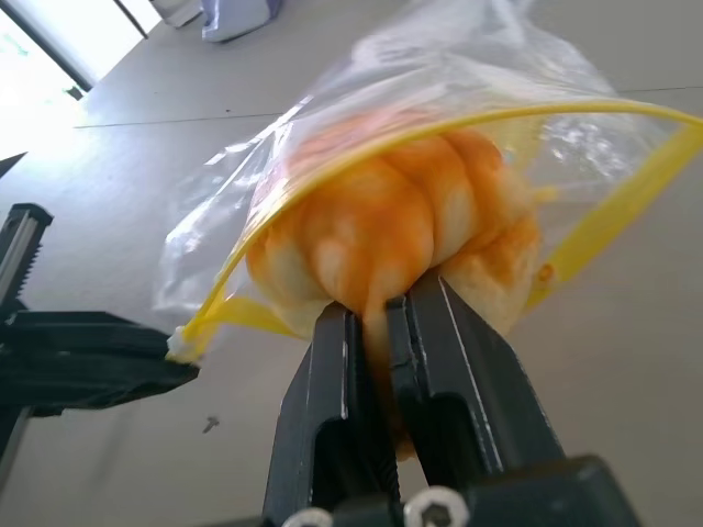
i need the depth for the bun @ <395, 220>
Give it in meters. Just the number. 0.08
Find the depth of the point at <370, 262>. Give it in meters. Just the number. 0.08
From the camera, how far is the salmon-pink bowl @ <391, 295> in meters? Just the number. can't see any salmon-pink bowl
